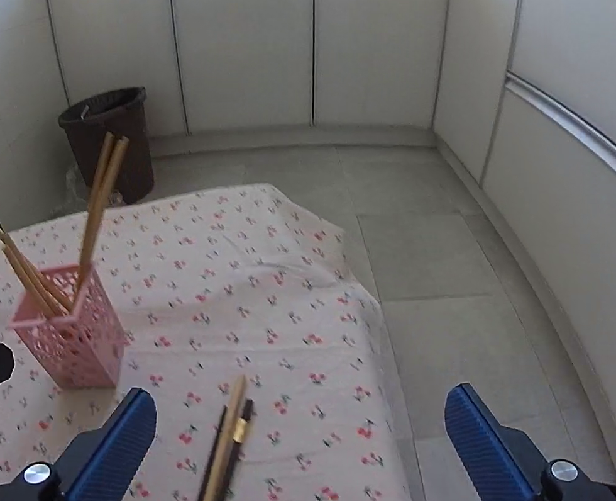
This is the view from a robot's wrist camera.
Which sits further from the lens, the spot at pixel (56, 183) or the spot at pixel (210, 114)? -> The spot at pixel (210, 114).
Which sits further from the lens, the spot at pixel (459, 150) or the spot at pixel (211, 211)? -> The spot at pixel (459, 150).
How far is the spot at pixel (56, 183) located from the spot at pixel (253, 107)? -> 652 mm.
Compute the depth of the spot at pixel (239, 84) in camera coordinates. -> 1092 mm.
In the actual world, the spot at pixel (239, 84) is how far from the spot at pixel (201, 67)? -> 129 mm.
Camera-to-spot at pixel (201, 67) range? -> 1041 mm.
I want to know how far the spot at pixel (253, 107) is from the camera. -> 1150 mm.
